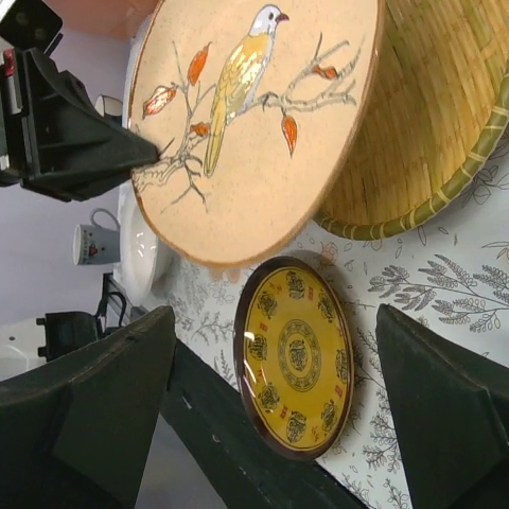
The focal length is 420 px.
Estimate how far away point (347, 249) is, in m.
0.288
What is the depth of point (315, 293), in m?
0.307
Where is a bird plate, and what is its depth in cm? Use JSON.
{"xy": [249, 90], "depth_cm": 23.9}
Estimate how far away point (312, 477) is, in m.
0.314
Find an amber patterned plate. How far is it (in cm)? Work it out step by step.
Location: (294, 365)
Endpoints: (293, 259), (293, 458)
Size in pixels = 458 - 259 = 199 px
Real size ≈ 14.6 cm
Depth = focal length * real size / size in pixels = 420 * 14.6 / 199 = 30.8 cm
